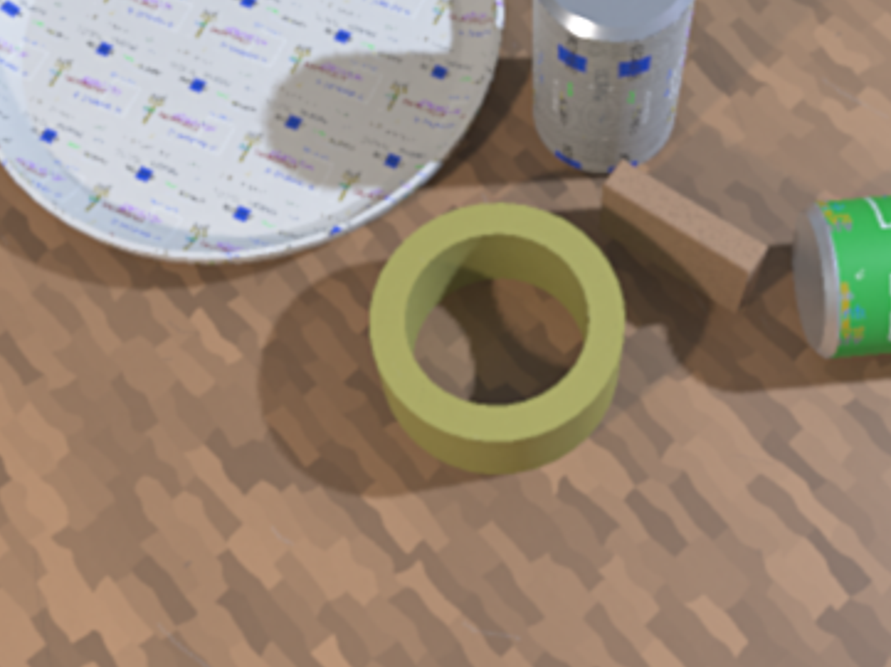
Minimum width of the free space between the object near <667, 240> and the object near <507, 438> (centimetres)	2.4
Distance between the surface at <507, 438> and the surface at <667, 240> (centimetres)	11.7
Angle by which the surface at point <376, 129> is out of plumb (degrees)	90
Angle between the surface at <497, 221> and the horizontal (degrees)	3
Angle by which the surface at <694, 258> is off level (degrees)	90
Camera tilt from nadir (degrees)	21
